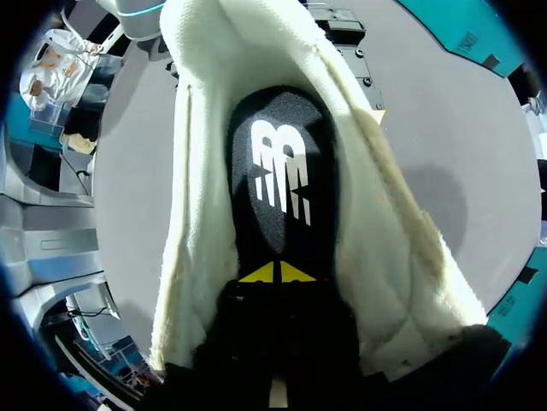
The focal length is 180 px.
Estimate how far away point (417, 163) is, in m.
0.12
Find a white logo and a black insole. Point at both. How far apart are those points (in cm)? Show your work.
White logo: at (267, 156), depth ≈ 9.6 cm
Black insole: at (282, 163), depth ≈ 9.5 cm
Gap in the image plane ≈ 0.9 cm
Depth gap = 9.6 - 9.5 = 0.1 cm
Total distance = √(gap in the image plane² + depth gap²) = √(0.9² + 0.1²) = 0.9 cm
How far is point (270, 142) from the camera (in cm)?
9.6
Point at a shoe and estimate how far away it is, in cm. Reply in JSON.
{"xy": [270, 214], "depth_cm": 9.8}
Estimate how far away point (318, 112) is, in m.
0.09
